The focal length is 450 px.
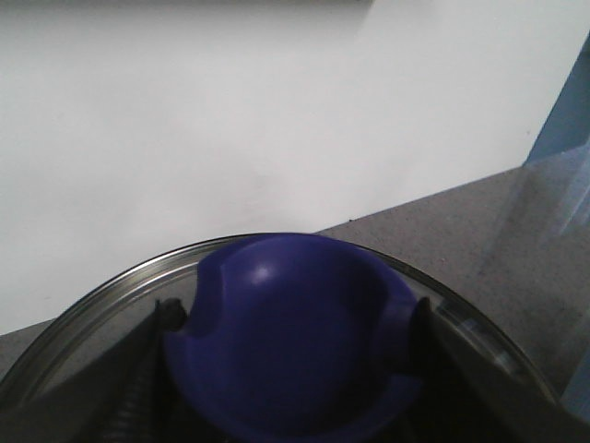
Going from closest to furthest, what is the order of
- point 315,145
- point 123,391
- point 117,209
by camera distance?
point 123,391
point 117,209
point 315,145

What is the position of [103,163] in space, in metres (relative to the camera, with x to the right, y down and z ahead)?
(-0.141, -0.029, 0.336)

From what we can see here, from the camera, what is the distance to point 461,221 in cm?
57.9

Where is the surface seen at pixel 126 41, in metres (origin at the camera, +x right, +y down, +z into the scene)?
(-0.111, -0.106, 0.300)

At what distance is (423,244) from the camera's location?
0.534 metres

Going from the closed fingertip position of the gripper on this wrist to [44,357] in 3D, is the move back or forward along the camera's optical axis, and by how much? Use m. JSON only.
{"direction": "forward", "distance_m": 0.031}

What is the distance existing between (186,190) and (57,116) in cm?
11.7

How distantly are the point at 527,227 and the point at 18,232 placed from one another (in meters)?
0.563

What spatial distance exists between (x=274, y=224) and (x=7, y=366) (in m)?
0.254

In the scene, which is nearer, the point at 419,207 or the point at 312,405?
the point at 312,405

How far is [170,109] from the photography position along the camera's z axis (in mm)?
343

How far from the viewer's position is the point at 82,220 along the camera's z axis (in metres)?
0.351

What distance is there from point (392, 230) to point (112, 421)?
0.484 meters

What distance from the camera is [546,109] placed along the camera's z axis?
2.132 ft

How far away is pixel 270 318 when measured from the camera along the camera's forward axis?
0.389 ft

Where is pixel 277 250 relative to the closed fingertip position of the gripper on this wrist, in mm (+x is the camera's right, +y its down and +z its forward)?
(-5, -20, 11)

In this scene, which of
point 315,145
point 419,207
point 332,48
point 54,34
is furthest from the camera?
point 419,207

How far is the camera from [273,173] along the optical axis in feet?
1.420

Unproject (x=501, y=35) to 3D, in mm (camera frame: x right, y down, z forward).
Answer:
(228, -186, 509)

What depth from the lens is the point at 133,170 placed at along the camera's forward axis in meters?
0.351

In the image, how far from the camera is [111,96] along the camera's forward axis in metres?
0.314

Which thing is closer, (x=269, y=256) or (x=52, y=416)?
(x=52, y=416)

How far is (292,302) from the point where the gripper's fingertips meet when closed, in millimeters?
9

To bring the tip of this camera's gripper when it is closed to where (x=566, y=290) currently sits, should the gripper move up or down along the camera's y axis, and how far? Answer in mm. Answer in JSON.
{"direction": "down", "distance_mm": 63}

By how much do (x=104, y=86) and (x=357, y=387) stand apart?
275mm

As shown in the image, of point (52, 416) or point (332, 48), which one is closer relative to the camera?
point (52, 416)
